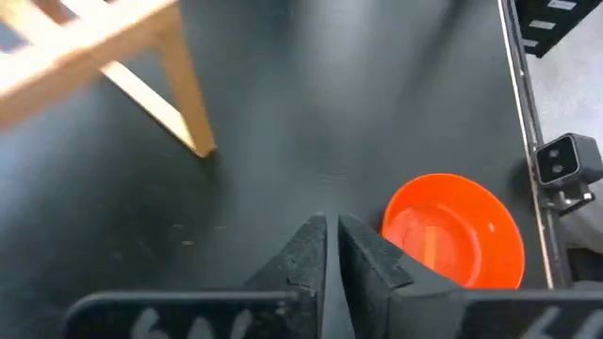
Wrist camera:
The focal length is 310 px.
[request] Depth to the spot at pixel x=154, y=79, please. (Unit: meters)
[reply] Around 0.349 meters.
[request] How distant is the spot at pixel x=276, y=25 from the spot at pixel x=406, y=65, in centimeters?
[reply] Roughly 17.6 centimeters in a straight line.
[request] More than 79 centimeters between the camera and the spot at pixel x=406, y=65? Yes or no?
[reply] No
